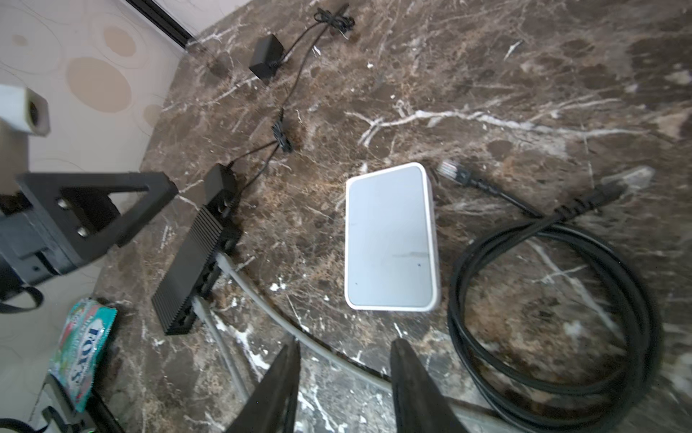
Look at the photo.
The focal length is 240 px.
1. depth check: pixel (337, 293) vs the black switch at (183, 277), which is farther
the black switch at (183, 277)
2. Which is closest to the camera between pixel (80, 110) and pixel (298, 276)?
pixel (298, 276)
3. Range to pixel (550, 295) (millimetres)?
147 mm
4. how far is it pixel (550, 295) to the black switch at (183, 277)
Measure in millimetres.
362 mm
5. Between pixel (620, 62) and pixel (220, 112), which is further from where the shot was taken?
pixel (220, 112)
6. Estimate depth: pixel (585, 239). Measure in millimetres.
141 mm
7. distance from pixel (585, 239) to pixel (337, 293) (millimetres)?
174 mm
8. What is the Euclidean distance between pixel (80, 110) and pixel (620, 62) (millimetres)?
831 mm
